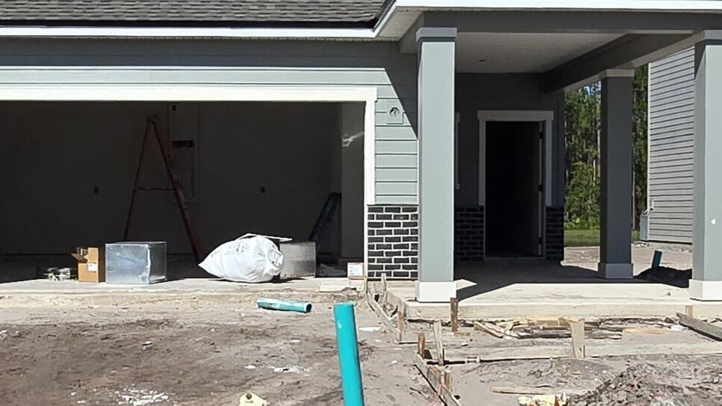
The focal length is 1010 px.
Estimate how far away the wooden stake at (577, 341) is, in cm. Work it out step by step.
Opposite edges: (576, 319), (581, 359)
Physical size ≈ 35.0 cm
Apparent size = √((581 − 576)² + (359 − 319)²) = 40 px
Depth = focal length × physical size / apparent size = 1010 × 35.0 / 40 = 883.8 cm
